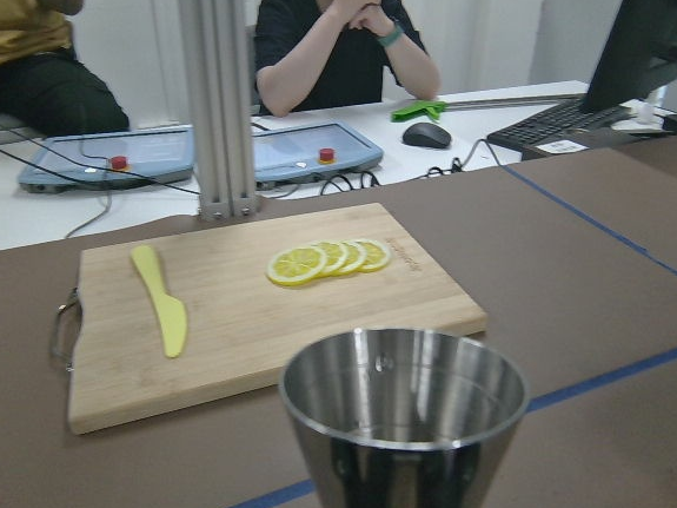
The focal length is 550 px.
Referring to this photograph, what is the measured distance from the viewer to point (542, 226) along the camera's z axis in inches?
25.19

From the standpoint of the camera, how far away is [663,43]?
37.35 inches

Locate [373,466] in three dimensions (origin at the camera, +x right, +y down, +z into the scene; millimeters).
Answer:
(6, 37, 96)

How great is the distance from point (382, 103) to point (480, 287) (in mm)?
988

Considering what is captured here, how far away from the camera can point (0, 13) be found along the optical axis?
1.34 m

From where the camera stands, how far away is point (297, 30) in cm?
135.3

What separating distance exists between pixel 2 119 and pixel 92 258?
42.12 inches

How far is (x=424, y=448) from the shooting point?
0.304ft

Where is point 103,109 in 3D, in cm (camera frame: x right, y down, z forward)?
(-55.3, -34.0, 130.2)

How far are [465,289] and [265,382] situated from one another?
22.3 cm

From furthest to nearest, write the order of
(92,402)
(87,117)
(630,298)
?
(87,117)
(630,298)
(92,402)

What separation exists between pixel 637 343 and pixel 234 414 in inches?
13.30

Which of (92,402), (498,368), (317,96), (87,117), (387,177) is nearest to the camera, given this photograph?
(498,368)

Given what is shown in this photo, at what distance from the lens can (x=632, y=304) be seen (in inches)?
19.99

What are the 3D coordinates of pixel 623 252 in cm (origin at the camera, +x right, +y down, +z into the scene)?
(31.0, -0.1, 59.0)

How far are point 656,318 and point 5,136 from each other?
54.89 inches

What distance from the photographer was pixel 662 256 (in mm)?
582

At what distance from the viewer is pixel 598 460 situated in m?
0.36

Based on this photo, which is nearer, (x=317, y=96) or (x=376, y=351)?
(x=376, y=351)

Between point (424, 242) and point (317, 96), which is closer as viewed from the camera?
point (424, 242)

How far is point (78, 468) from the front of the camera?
0.36m

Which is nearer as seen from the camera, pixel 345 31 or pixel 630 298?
pixel 630 298
